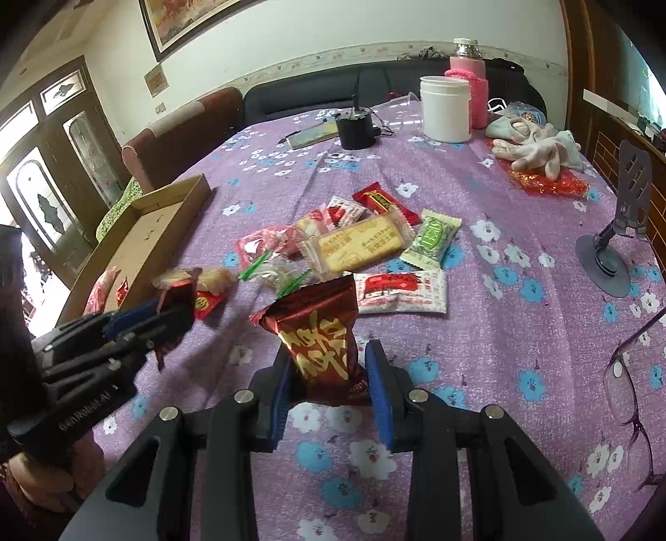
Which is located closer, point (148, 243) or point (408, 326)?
point (408, 326)

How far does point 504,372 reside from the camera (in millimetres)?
126

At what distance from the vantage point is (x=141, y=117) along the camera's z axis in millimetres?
1809

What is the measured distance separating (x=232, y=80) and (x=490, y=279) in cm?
217.7

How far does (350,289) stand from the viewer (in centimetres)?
12.0

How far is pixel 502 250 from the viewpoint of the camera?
0.18 meters

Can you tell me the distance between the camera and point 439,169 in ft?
0.86

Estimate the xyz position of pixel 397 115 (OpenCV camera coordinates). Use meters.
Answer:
(0.116, -0.288, 0.371)

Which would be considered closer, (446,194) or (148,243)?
(446,194)

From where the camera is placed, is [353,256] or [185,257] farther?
[185,257]

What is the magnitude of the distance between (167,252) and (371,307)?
262mm

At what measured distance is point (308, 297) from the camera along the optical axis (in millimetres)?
115

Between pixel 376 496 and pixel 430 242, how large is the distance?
178 mm

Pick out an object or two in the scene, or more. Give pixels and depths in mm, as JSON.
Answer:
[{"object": "purple flowered tabletop", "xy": [520, 217], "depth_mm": 200}]

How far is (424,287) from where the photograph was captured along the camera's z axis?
0.17 m

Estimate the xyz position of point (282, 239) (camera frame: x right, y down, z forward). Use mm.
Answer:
(-43, -36, 224)

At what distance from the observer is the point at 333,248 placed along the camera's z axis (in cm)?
21.0

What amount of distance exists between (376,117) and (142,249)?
43.7cm
